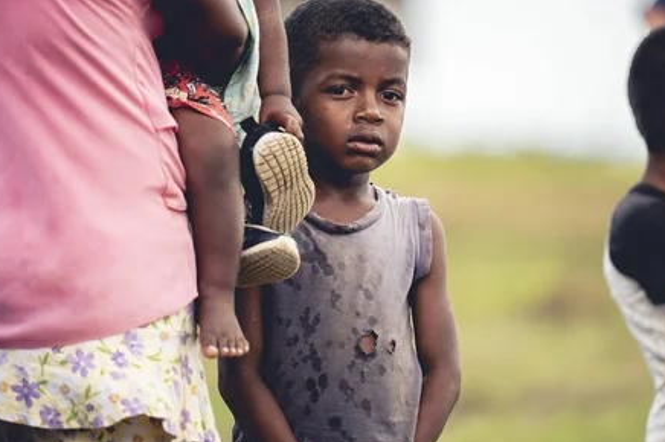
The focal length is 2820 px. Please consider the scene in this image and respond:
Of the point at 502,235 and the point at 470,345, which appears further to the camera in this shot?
the point at 502,235

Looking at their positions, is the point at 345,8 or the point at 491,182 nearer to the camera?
the point at 345,8

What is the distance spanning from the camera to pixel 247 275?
5.23m

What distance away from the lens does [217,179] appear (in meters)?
5.01

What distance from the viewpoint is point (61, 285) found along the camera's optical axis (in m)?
4.63

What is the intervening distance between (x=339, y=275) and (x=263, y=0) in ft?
2.13

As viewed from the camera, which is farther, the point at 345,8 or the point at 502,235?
the point at 502,235

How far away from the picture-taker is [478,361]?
619 inches

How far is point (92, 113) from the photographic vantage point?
4.72m

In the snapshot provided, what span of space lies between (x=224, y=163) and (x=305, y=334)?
0.90 m

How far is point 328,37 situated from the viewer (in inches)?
238

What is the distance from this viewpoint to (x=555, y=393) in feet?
47.5

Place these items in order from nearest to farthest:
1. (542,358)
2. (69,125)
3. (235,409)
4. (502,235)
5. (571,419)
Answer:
(69,125) < (235,409) < (571,419) < (542,358) < (502,235)

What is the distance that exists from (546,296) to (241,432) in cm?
1286

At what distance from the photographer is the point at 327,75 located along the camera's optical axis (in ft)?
19.6

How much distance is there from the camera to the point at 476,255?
2105 cm

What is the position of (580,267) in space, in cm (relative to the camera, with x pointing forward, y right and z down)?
(2035, 179, 34)

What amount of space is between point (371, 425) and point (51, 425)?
4.39ft

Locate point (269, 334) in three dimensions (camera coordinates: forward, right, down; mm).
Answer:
(5889, -132, 237)

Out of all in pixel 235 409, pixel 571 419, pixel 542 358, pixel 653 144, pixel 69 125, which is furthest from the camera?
pixel 542 358

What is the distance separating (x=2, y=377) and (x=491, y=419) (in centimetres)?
865

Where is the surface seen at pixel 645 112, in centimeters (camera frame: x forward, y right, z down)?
(734, 82, -28)

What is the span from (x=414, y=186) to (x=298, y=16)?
16406 mm
